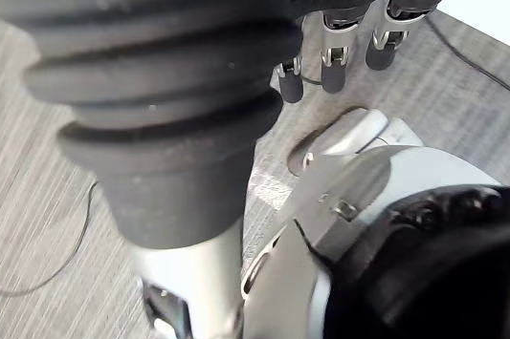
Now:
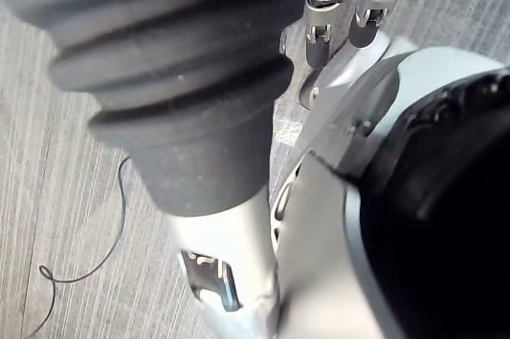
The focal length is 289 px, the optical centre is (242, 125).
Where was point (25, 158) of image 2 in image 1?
[3, 154]
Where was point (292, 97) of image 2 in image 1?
[278, 155]
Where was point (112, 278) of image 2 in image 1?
[52, 300]
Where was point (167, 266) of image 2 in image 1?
[112, 301]
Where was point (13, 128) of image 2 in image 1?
[2, 121]
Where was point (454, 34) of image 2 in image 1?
[440, 134]
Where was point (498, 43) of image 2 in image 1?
[478, 151]
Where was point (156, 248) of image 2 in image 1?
[107, 278]
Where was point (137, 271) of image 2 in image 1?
[80, 299]
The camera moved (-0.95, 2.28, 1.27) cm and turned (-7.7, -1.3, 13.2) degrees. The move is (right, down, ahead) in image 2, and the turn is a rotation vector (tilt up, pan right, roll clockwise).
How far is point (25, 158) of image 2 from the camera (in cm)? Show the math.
Same point in image 1: (3, 154)
Lens distortion: small
With the camera's turn undone = (3, 154) rotated by (7.7, 1.3, -13.2) degrees = (26, 166)
Disparity in y = 166 − 158 = 8 px, too small to triangulate
Depth ≈ 79.6 cm
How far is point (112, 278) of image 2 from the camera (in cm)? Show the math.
Same point in image 1: (52, 300)
Lens distortion: small
With the camera's turn undone = (52, 300) rotated by (7.7, 1.3, -13.2) degrees = (112, 283)
Disparity in y = 283 − 278 = 5 px, too small to triangulate
Depth ≈ 81.7 cm
